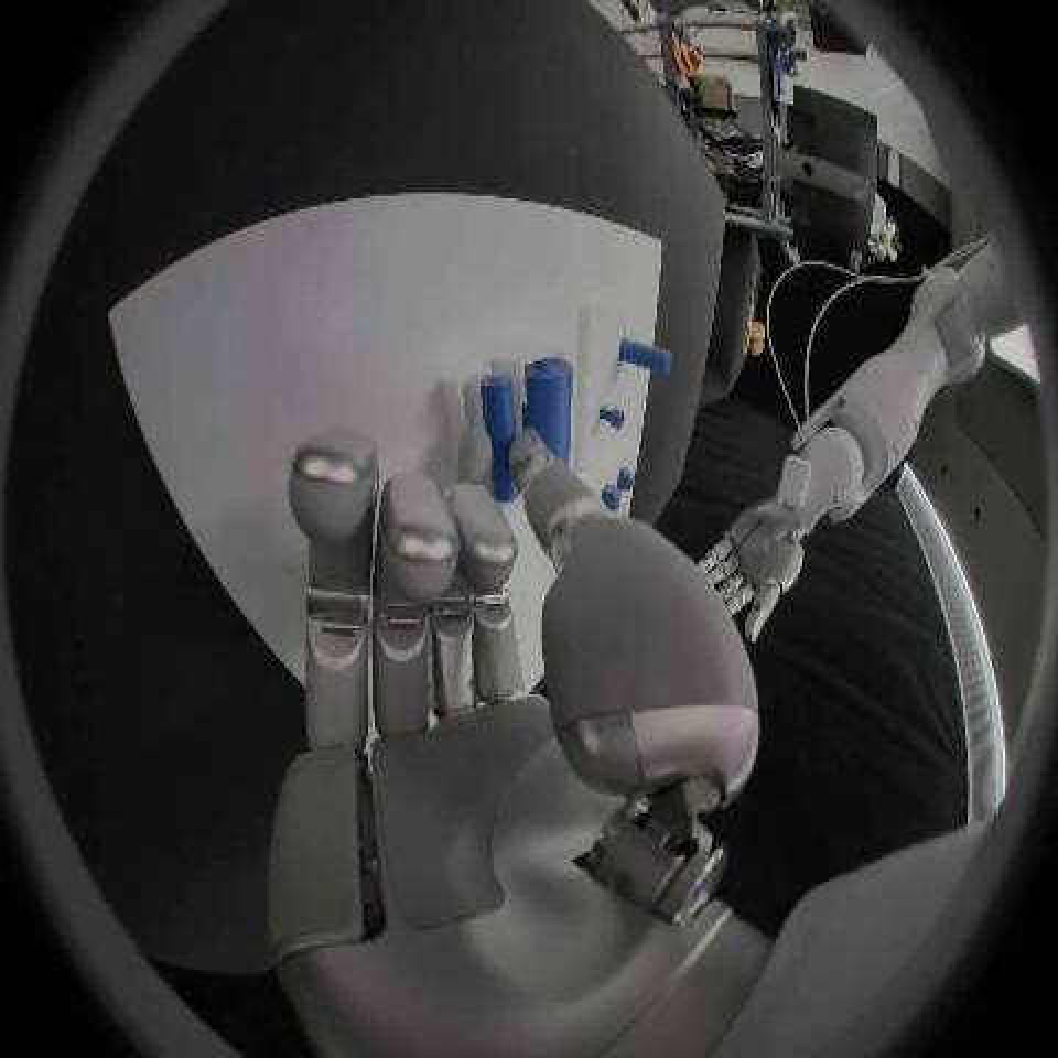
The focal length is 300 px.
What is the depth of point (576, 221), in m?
0.149
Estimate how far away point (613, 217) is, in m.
0.177
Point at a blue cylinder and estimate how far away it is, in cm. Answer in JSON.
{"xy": [549, 384], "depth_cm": 14.0}
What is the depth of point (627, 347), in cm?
22.4
